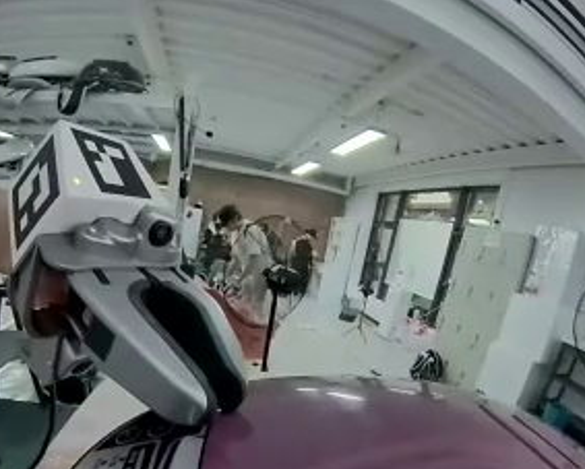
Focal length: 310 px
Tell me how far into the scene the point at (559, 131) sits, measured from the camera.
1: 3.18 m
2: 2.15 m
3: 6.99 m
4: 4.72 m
2
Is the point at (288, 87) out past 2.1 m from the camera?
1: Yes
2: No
1
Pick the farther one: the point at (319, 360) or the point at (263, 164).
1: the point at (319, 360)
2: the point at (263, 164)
2
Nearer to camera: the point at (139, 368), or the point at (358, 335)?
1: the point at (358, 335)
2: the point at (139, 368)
2
